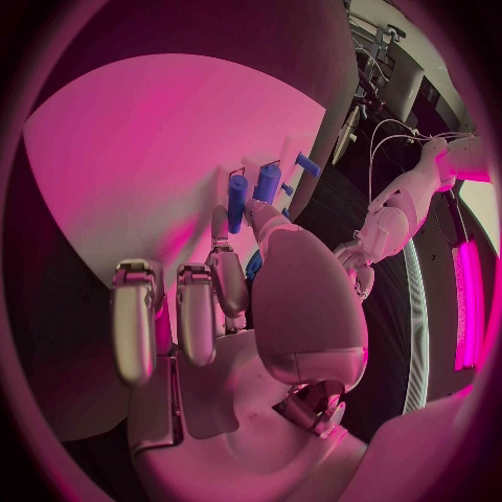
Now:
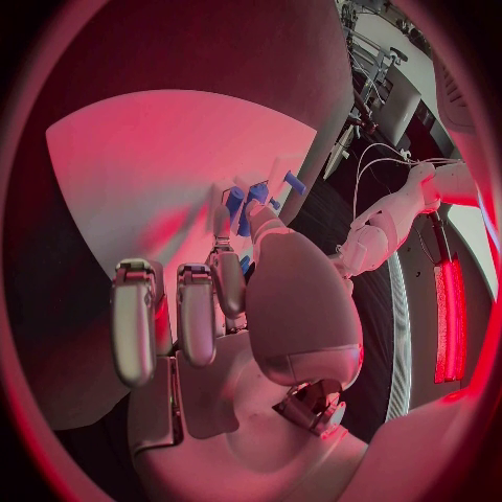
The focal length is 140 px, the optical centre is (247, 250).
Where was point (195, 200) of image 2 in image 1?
[198, 186]
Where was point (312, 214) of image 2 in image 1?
[323, 202]
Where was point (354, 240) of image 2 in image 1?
[373, 223]
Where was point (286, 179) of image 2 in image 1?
[297, 161]
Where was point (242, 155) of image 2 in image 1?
[249, 132]
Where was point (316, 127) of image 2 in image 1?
[324, 104]
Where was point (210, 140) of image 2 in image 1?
[212, 114]
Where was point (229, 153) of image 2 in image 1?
[235, 129]
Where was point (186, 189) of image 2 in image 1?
[187, 173]
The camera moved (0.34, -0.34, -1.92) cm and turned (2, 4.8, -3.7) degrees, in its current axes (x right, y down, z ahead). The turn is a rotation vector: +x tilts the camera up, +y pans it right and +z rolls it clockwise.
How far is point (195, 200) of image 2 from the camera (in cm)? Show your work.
Same point in image 1: (198, 186)
Lens distortion: too large to triangulate
Depth ≈ 12.2 cm
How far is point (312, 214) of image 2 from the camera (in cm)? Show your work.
Same point in image 1: (323, 202)
Lens distortion: too large to triangulate
Depth ≈ 158.5 cm
